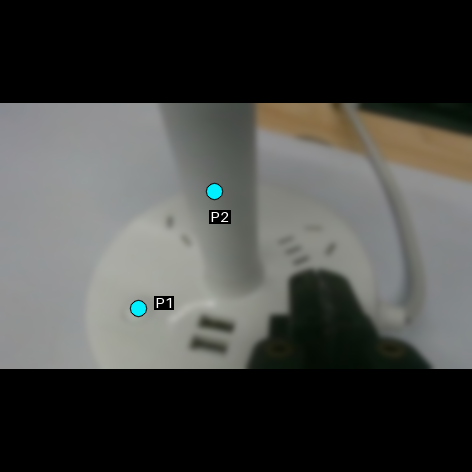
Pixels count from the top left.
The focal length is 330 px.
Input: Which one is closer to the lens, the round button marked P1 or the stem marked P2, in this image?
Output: the stem
